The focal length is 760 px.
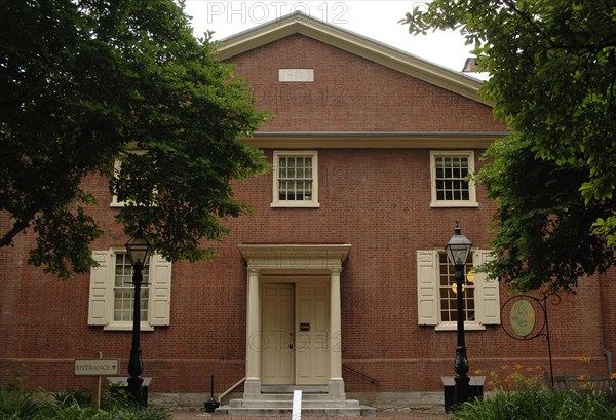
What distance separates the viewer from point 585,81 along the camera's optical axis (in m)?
8.61

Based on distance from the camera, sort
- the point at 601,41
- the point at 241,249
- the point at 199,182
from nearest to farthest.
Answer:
the point at 601,41 → the point at 199,182 → the point at 241,249

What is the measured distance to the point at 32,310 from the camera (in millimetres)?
20344

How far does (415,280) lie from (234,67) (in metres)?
7.99

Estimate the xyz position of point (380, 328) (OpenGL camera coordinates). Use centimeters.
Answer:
(193, -315, -2028)

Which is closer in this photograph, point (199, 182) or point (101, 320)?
point (199, 182)

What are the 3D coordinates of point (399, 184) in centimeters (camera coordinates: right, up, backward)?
(256, 71, -2114)

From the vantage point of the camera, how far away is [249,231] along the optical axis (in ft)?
68.2

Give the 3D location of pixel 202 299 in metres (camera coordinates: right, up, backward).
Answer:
(-2.82, -2.40, -20.39)

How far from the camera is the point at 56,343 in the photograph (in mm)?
20188

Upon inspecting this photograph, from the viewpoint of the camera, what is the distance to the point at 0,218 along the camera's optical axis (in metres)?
20.8

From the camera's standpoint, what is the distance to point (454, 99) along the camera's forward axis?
2180cm

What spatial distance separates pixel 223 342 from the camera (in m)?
20.2

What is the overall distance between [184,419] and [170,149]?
6.93 meters

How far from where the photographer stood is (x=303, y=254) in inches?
770

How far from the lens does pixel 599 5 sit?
7.94 meters

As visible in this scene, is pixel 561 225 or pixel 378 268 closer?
pixel 561 225

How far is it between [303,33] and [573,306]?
10777 millimetres

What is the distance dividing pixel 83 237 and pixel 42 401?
4.75 m

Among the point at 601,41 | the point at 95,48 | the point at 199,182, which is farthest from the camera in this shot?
the point at 199,182

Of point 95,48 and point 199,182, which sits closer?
point 95,48

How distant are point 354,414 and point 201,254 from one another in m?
5.53

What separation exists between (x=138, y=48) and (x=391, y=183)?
387 inches
